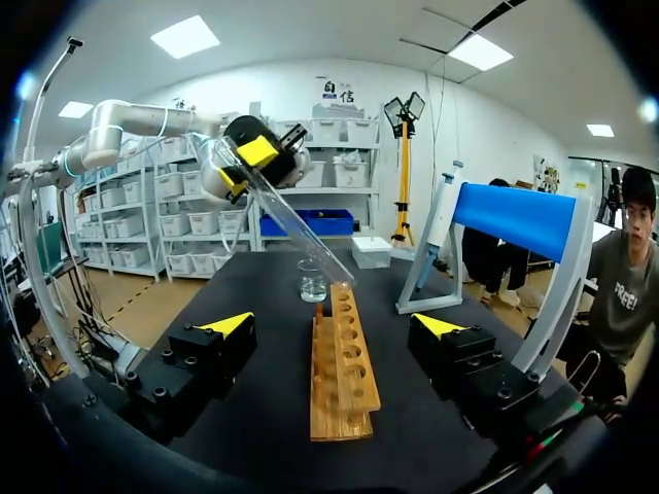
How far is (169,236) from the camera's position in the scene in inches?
72.67

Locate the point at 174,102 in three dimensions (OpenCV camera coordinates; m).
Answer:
(-2.156, -1.879, 1.872)

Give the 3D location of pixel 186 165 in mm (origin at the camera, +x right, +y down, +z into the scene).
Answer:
(-1771, -917, 2062)

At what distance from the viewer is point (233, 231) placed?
6.516ft

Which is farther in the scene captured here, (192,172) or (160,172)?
(160,172)

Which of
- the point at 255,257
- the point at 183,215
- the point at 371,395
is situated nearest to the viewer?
the point at 371,395

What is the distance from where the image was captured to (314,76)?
2.015 meters

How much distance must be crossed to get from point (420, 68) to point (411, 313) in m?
3.000

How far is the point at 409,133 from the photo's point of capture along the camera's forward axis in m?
1.722

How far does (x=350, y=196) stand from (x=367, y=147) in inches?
28.51

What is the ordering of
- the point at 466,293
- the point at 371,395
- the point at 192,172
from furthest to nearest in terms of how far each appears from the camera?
the point at 192,172, the point at 466,293, the point at 371,395

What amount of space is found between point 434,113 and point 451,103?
1.333ft

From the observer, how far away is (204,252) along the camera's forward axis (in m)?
1.981

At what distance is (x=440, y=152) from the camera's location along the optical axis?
2.379 metres

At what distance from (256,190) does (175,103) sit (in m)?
3.225

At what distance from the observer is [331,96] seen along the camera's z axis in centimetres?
210.4

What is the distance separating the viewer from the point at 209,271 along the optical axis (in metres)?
1.974

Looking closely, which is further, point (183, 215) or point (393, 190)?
point (393, 190)

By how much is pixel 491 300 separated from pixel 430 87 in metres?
2.672

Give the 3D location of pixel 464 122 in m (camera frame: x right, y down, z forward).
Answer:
(1.817, -1.644, 2.284)

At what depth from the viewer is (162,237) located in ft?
6.018

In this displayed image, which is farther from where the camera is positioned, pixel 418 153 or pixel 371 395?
pixel 418 153

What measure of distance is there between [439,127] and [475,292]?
2058mm
